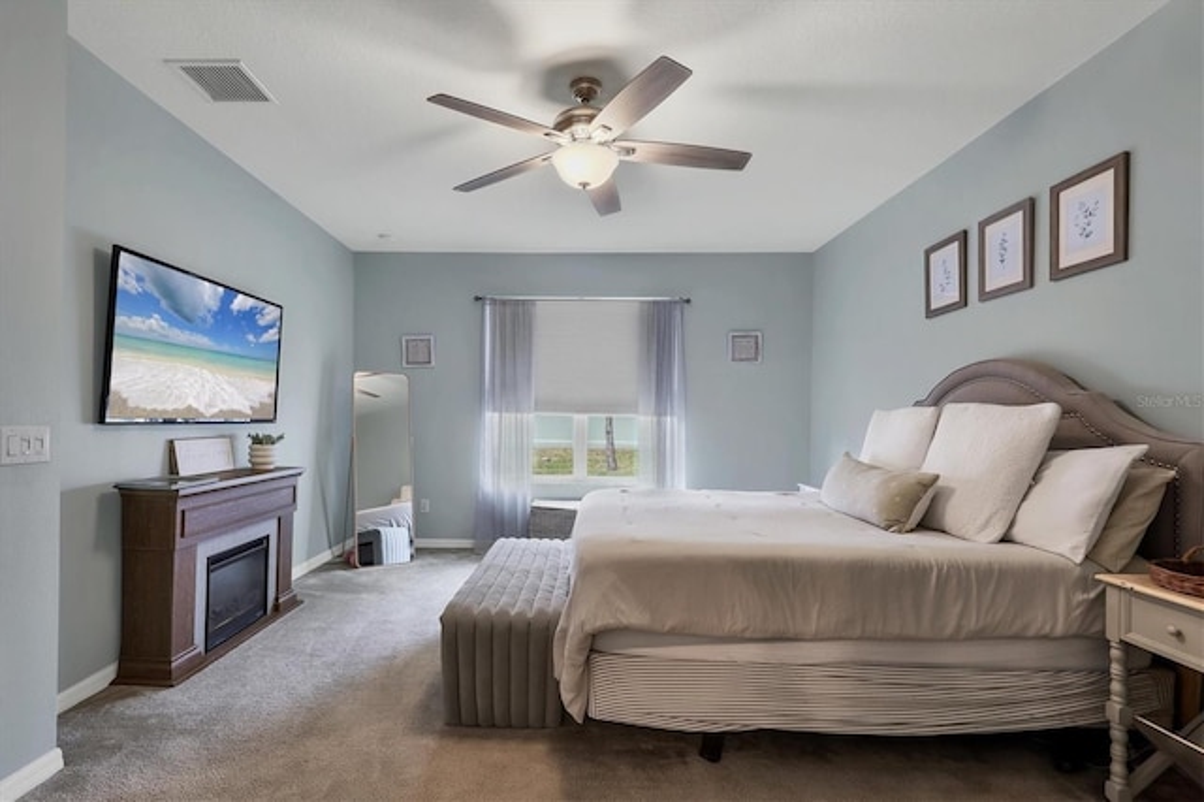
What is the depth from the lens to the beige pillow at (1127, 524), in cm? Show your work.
Edges: (1156, 465), (1105, 570)
Real span parallel to the image plane ≈ 38.7 cm
Apparent span = √((1156 - 1105)² + (570 - 465)²) = 117 px
Focal length ≈ 580 px
Depth = focal length · real span / apparent span = 580 · 38.7 / 117 = 191.8 cm
